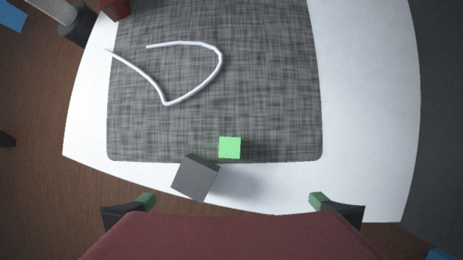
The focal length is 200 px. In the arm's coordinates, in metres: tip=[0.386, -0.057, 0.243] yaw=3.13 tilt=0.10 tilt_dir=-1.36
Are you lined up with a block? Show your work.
Block: pixel (229, 147)
Going straight down, the gripper lands at: (234, 167)
Offset right in the picture ≈ -0.006 m
Offset up in the picture ≈ 0.030 m
Picture right, in the arm's axes = (cos(yaw), sin(yaw)) = (cos(3.13), sin(3.13)) = (-1.000, 0.012)
Picture up, in the arm's axes = (-sin(yaw), cos(yaw)) = (-0.012, -1.000)
Move = offset right × picture right + offset up × picture up = -0.006 × (-1.000, 0.012) + 0.030 × (-0.012, -1.000) = (0.006, -0.030) m
Goal = tip + move = (0.386, -0.057) + (0.006, -0.030) = (0.392, -0.087) m
Distance to move = √(0.006² + (-0.030)²) = 0.031 m
Lined up (within 0.02 m)? 0.031 ≥ 0.02, so no
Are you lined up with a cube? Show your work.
Cube: pixel (194, 177)
Going straight down, the gripper lands at: (234, 167)
Offset right in the picture ≈ -0.050 m
Offset up in the picture ≈ -0.007 m
Picture right, in the arm's axes = (cos(yaw), sin(yaw)) = (cos(3.13), sin(3.13)) = (-1.000, 0.012)
Picture up, in the arm's axes = (-sin(yaw), cos(yaw)) = (-0.012, -1.000)
Move = offset right × picture right + offset up × picture up = -0.050 × (-1.000, 0.012) + (-0.007) × (-0.012, -1.000) = (0.050, 0.006) m
Goal = tip + move = (0.386, -0.057) + (0.050, 0.006) = (0.436, -0.051) m
Distance to move = √(0.050² + 0.006²) = 0.050 m
Lined up (within 0.02 m)? 0.050 ≥ 0.02, so no
